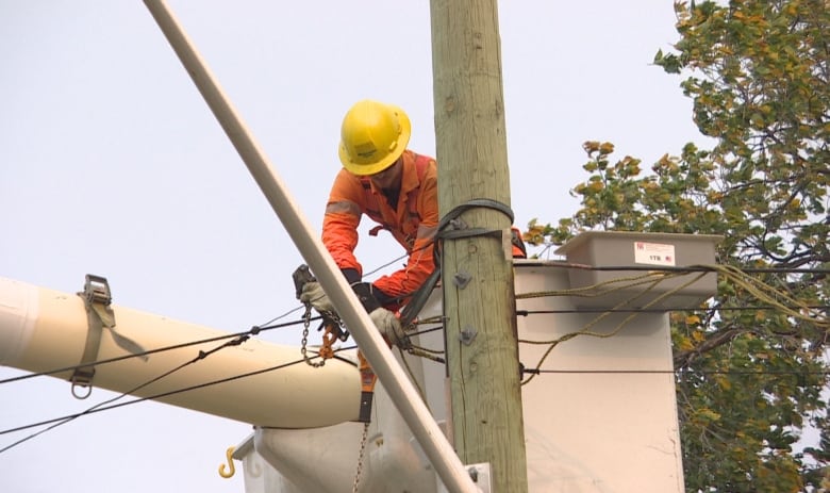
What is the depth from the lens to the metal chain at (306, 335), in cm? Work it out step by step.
Edge pixels: (304, 307), (321, 366)
True size across the view ~ 31.0 cm
Size in the image = sqrt((321 - 304)**2 + (366 - 307)**2) = 61 px
Focal length ~ 2550 px
Depth = focal length * true size / size in the image = 2550 * 31.0 / 61 = 1295.9 cm
